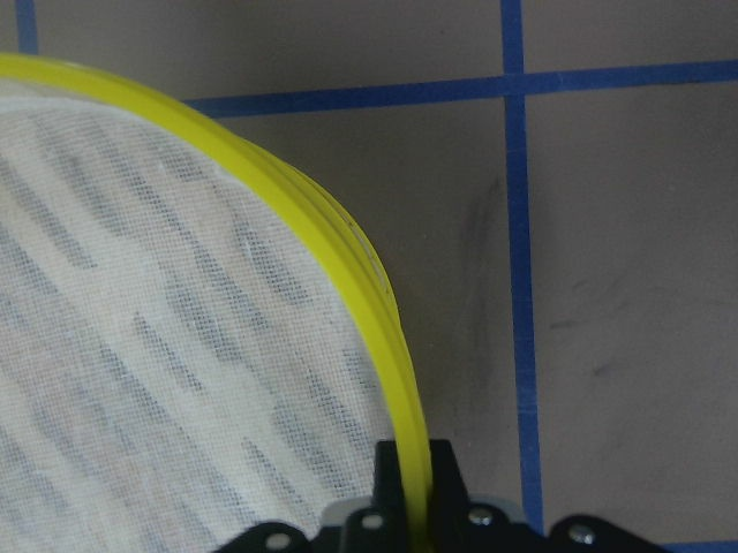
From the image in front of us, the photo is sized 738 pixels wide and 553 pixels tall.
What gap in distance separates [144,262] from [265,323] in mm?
42

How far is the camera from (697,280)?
262 millimetres

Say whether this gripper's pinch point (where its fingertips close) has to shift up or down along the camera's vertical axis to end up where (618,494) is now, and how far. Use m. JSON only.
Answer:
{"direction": "down", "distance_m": 0.052}

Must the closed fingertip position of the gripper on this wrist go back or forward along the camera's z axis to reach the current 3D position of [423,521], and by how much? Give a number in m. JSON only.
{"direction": "back", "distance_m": 0.029}

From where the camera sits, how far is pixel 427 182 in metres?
0.264

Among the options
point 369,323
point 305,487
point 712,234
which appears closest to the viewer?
point 369,323

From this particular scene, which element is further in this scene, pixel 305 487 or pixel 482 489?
pixel 482 489

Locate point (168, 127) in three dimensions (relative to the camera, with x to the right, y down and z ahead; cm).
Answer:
(-4.8, -3.4, 12.4)

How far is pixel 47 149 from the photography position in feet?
0.510

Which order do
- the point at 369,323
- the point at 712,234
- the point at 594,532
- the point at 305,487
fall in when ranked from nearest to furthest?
the point at 594,532 → the point at 369,323 → the point at 305,487 → the point at 712,234

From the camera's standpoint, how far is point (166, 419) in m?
0.167

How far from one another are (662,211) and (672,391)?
90mm

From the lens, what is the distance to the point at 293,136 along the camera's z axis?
0.869 ft

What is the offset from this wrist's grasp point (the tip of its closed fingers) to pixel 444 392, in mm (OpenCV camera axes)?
(24, 0, 110)

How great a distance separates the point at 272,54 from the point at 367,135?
6.1cm

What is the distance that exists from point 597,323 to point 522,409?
5.7 centimetres

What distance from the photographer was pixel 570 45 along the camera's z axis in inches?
10.15

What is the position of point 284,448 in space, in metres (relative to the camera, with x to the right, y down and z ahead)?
(-0.028, 0.054, 0.162)

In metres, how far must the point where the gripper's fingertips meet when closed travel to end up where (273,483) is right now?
0.042

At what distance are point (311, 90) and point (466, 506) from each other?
21.0 centimetres

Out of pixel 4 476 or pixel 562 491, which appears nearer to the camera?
pixel 4 476

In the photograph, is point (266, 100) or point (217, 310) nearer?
point (217, 310)

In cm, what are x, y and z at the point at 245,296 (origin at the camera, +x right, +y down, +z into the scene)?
(-4.0, 0.7, 16.1)

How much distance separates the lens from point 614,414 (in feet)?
0.876

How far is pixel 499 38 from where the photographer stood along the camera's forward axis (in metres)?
0.259

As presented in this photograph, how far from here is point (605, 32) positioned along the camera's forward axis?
25.7 centimetres

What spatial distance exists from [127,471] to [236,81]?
185 mm
